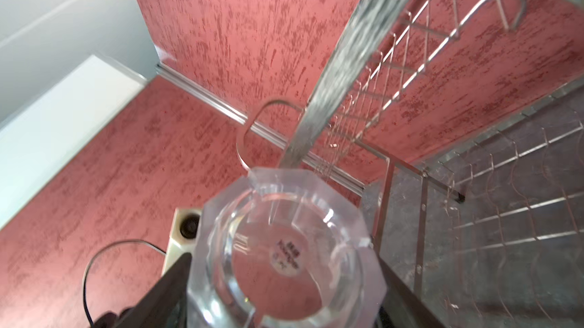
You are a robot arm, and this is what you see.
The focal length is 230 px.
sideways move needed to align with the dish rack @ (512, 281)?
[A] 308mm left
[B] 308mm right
[B]
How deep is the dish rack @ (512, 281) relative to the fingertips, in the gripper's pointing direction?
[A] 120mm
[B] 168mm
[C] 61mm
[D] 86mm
[A]
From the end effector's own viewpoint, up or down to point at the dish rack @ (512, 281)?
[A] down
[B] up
[A]
